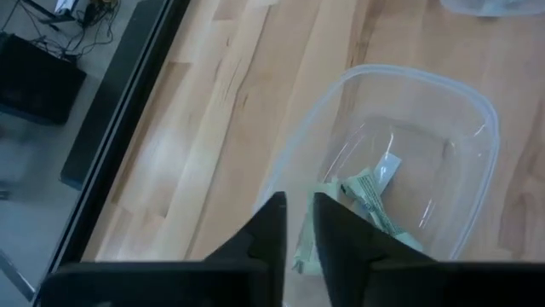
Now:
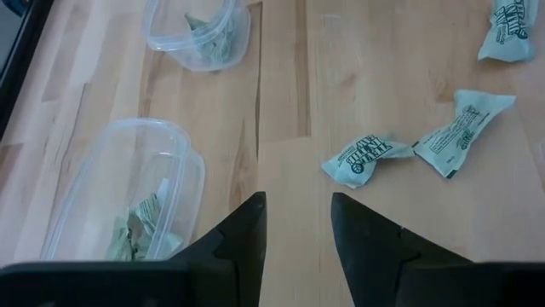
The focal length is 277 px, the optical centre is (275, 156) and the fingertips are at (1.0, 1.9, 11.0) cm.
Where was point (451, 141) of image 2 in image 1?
out of view
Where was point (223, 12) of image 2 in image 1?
out of view
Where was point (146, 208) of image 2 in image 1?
[372, 189]
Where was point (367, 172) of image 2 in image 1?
out of view
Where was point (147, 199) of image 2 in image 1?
[369, 175]
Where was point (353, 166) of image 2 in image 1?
out of view
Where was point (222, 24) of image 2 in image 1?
out of view
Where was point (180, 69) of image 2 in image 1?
[423, 8]
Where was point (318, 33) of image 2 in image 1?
out of view
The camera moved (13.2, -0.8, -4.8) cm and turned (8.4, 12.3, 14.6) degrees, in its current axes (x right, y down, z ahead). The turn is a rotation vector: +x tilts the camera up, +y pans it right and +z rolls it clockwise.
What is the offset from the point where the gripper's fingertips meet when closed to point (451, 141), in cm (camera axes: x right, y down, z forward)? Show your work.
Match in image 1: out of view, so can't triangulate
Depth ≈ 17.0 cm
Right of the camera ≈ 11.0 cm
Down from the camera ≈ -1.0 cm
Offset = (right, down, depth) - fingertips = (11.0, -1.0, 17.0) - (1.0, 1.9, 11.0) = (10.0, -2.9, 6.0) cm
Between the fingers? no
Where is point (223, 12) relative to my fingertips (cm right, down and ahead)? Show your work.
Match in image 1: out of view, so can't triangulate
Depth ≈ 21.2 cm
Right of the camera = (x - centre x) × depth / focal length = (223 - 275) × 21.2 / 277 = -4.0 cm
Down from the camera = (y - centre y) × depth / focal length = (12 - 156) × 21.2 / 277 = -11.0 cm
Offset = (right, down, depth) - fingertips = (-4.0, -11.0, 21.2) - (1.0, 1.9, 11.0) = (-5.0, -12.9, 10.2) cm
Between the fingers? no
